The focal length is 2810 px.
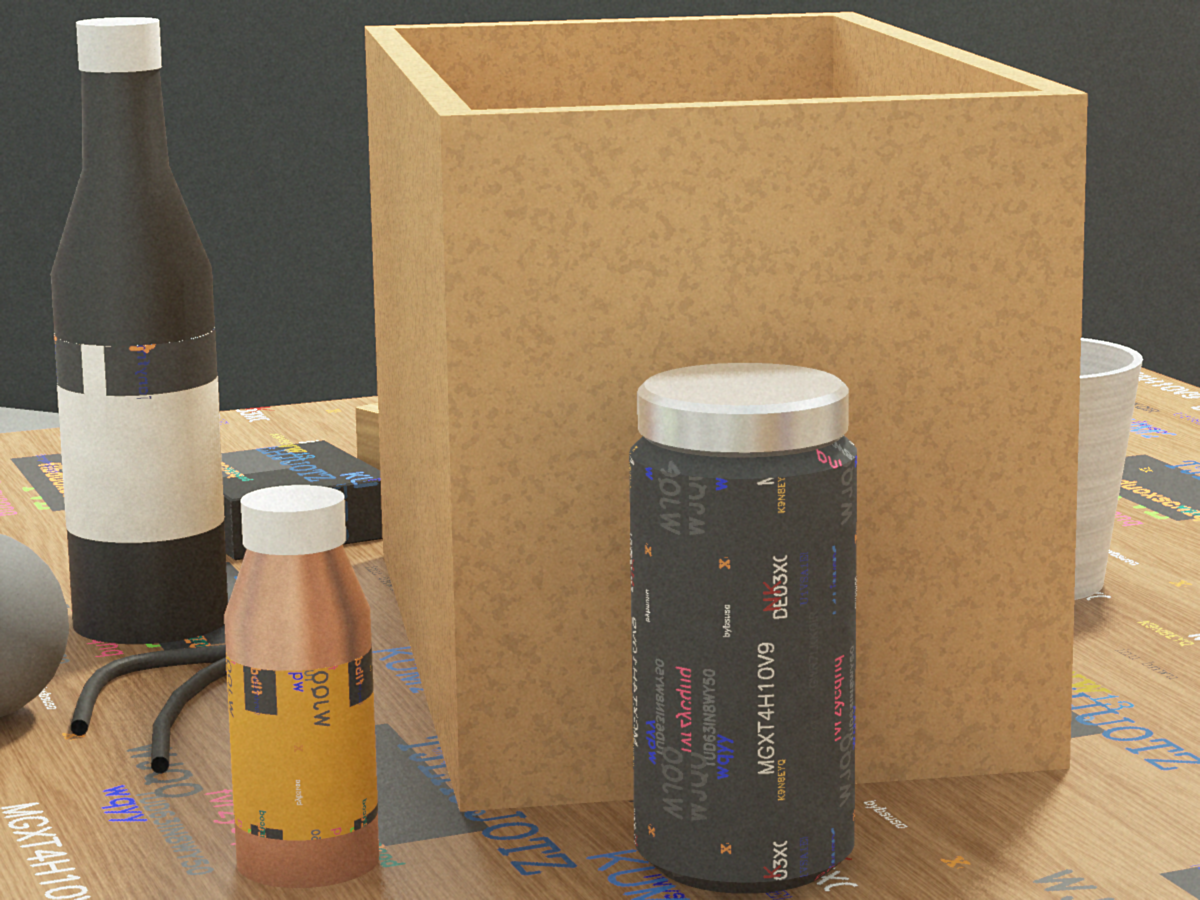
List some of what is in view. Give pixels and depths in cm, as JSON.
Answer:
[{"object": "jar", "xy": [743, 625], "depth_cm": 79.5}]

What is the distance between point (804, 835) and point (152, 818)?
213mm

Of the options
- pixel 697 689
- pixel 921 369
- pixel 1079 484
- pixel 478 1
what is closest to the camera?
pixel 697 689

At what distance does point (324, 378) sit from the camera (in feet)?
16.139

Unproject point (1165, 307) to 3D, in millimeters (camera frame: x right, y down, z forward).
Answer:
(848, -214, 4217)

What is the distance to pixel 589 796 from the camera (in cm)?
89.4

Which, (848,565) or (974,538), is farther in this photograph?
(974,538)

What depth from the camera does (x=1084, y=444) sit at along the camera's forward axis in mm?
1076

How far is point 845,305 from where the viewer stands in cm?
86.9

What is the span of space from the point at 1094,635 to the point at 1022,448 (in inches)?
7.41

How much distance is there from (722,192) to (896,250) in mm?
58

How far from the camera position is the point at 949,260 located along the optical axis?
871mm

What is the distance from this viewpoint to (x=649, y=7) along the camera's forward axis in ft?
14.717

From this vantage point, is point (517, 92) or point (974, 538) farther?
point (517, 92)

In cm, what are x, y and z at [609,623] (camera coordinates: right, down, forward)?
(0.3, 5.4, 88.1)

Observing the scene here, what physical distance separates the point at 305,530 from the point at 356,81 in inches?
157.96

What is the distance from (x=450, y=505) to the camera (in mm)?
867

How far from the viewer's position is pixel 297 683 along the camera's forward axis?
2.672 feet
